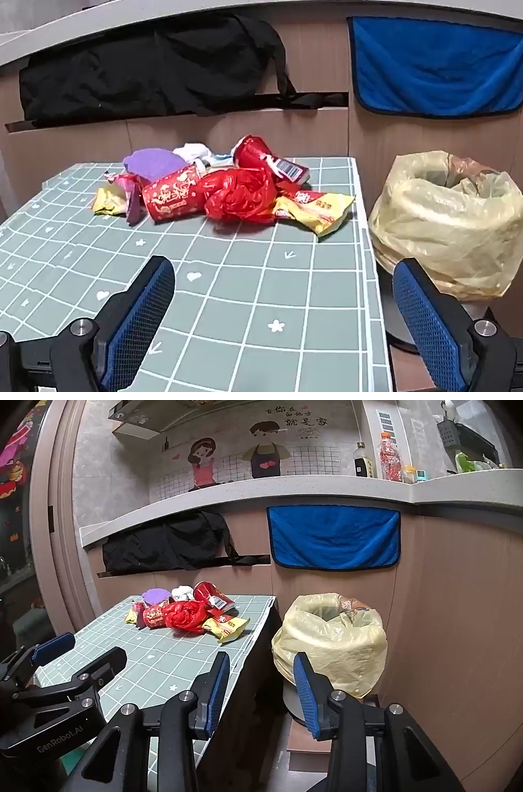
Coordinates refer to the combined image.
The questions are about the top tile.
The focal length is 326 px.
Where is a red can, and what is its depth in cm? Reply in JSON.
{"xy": [266, 160], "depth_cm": 44.3}
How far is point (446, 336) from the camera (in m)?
0.068
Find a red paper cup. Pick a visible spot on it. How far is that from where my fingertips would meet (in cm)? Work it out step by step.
Where the fingertips would meet: pixel (282, 254), depth ≈ 13.1 cm
Red paper cup: pixel (171, 200), depth ≈ 40.7 cm
Forward = object depth − fingertip depth = 40.7 − 13.1 = 27.6 cm
Right of the fingertips ≈ -14.5 cm
Down from the fingertips ≈ 0.5 cm
Straight-line distance = √(forward² + right² + down²) = √(27.6² + (-14.5)² + 0.5²) = 31.2 cm
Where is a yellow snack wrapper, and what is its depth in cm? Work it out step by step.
Location: (316, 210)
Edges: (273, 210), (348, 217)
Size in the image = √((348 − 273)² + (217 − 210)²) = 75 px
True size ≈ 9.1 cm
Distance = focal length × true size / size in the image = 326 × 9.1 / 75 = 39.6 cm
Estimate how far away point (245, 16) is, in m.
0.506
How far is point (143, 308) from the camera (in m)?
0.083
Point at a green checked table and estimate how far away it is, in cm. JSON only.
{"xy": [229, 342], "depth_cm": 24.5}
